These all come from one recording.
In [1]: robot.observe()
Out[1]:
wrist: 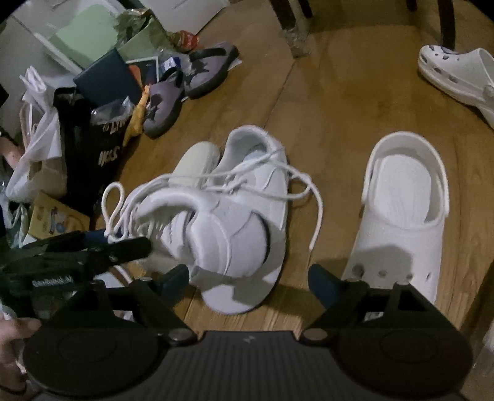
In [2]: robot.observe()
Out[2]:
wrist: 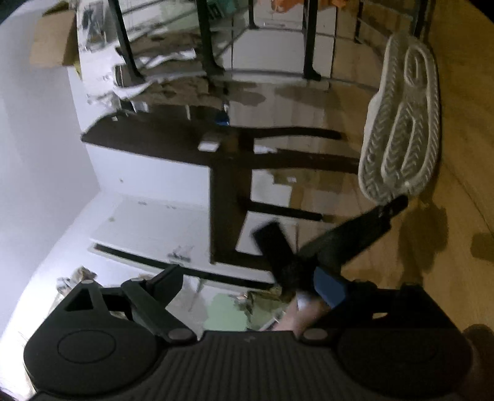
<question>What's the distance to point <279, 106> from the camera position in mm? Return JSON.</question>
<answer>{"estimate_mm": 1281}</answer>
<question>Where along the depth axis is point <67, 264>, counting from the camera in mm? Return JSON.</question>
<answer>{"estimate_mm": 1660}</answer>
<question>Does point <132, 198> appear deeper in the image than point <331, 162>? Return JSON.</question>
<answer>{"estimate": true}</answer>
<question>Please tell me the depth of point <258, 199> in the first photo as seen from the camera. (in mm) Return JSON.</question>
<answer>{"estimate_mm": 280}</answer>
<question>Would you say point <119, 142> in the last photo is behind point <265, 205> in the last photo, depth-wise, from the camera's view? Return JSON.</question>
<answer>{"estimate": false}</answer>
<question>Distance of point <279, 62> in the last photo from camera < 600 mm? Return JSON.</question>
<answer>{"estimate": false}</answer>
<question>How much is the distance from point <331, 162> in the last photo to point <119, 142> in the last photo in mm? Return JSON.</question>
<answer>{"estimate_mm": 698}</answer>
